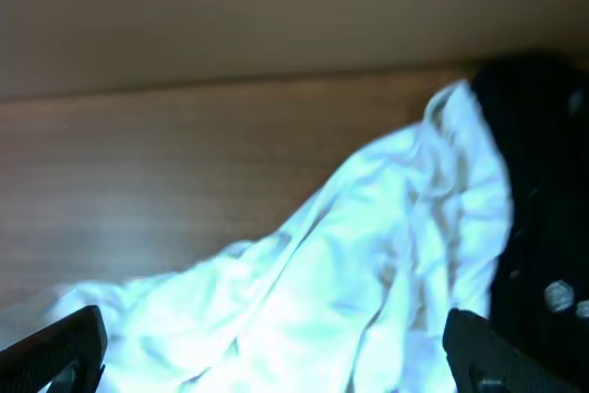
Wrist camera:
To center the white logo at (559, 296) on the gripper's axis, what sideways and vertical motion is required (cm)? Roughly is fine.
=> To line the gripper up with the white logo at (559, 296) in its own frame, it should move 22 cm to the right and 12 cm down.
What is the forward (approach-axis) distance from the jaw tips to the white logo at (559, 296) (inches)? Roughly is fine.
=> The white logo at (559, 296) lies ahead of the gripper tips, along the gripper axis, by 6 in.
